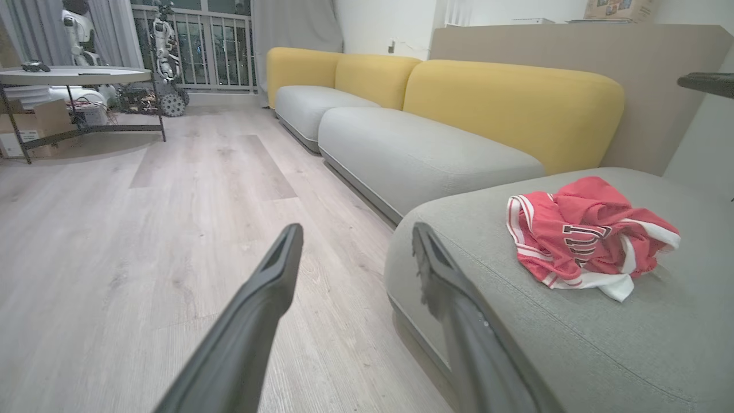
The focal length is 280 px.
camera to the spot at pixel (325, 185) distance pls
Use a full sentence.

From the lens, the spot at pixel (325, 185) is about 150.0 cm away.

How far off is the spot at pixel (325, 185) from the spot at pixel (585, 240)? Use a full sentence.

The vector from the spot at pixel (585, 240) to the spot at pixel (325, 185) has a length of 123.8 cm.

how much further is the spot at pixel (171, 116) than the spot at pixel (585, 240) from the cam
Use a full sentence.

Behind the spot at pixel (585, 240), at a greater camera distance, sits the spot at pixel (171, 116), by 219.9 cm.

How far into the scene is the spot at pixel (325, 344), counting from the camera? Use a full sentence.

Along the camera's viewing axis, the spot at pixel (325, 344) is 67.5 cm out.

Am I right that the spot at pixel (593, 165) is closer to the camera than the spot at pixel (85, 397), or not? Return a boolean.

false

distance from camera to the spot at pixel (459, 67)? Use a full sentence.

The picture puts the spot at pixel (459, 67) at a depth of 153.1 cm.

